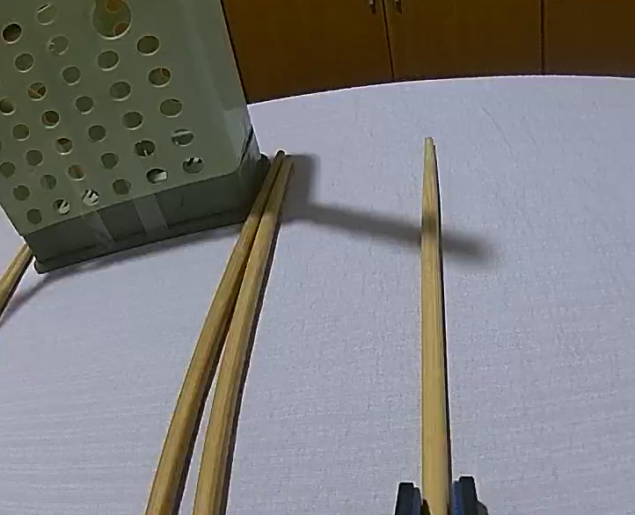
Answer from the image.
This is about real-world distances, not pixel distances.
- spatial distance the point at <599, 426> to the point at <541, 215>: 10.1 cm
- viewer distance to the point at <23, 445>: 17.6 cm
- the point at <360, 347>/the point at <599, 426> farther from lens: The point at <360, 347>
